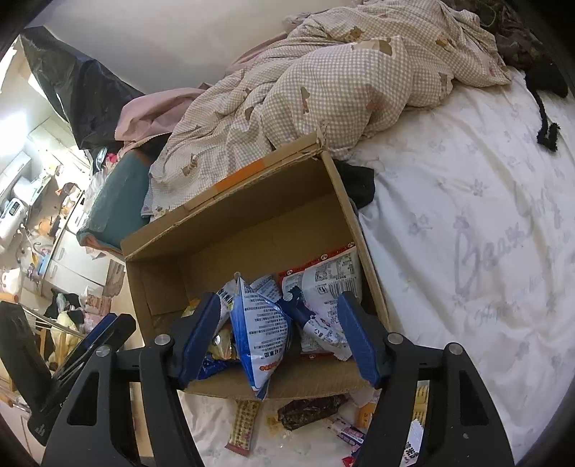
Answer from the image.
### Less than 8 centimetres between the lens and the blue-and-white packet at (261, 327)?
No.

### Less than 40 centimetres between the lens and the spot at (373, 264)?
Yes.

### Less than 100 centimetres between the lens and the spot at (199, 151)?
Yes.

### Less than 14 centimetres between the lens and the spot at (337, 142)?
No.

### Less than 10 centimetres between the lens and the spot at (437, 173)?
No.

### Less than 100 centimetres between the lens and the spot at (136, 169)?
Yes.

